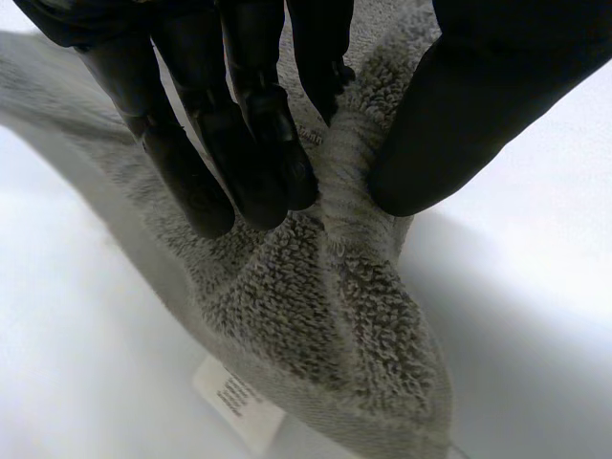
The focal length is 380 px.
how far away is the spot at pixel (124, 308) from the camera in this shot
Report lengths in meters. 0.285
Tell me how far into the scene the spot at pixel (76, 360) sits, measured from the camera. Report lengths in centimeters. 28.0
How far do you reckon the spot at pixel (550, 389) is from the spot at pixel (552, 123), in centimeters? 16.3
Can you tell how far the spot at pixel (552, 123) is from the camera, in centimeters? 24.0
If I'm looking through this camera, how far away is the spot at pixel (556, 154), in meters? 0.236
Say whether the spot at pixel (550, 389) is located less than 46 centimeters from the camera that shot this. Yes
